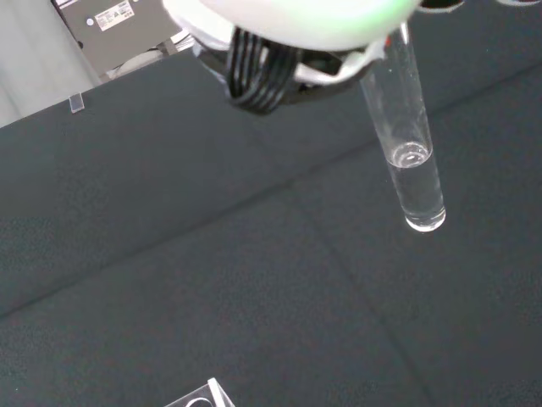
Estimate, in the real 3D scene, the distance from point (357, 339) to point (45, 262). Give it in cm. 32.8
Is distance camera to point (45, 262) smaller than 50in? Yes.
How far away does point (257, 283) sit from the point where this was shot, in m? 0.464
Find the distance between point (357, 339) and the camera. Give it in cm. 41.1
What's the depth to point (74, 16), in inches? 45.2
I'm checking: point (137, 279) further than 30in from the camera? No.
